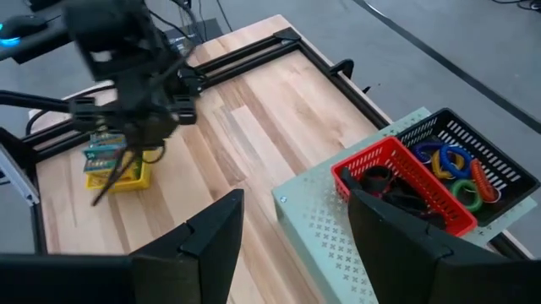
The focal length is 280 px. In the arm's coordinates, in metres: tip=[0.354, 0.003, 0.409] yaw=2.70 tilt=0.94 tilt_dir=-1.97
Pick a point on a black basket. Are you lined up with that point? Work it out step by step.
Black basket: pixel (444, 126)
Going straight down, the gripper lands at: (291, 302)
Gap right in the picture ≈ 0.248 m
Gap up in the picture ≈ 0.229 m
Picture right, in the arm's axes = (cos(yaw), sin(yaw)) = (cos(2.70), sin(2.70)) = (-0.904, 0.427)
Picture up, in the arm's axes = (-sin(yaw), cos(yaw)) = (-0.427, -0.904)
Move = gap right × picture right + gap up × picture up = 0.248 × (-0.904, 0.427) + 0.229 × (-0.427, -0.904) = (-0.322, -0.101) m
New position = tip + move = (0.354, 0.003) + (-0.322, -0.101) = (0.032, -0.098) m
Length of the move = √((-0.322)² + (-0.101)²) = 0.337 m
Lined up (within 0.02 m)? 0.337 ≥ 0.02, so no
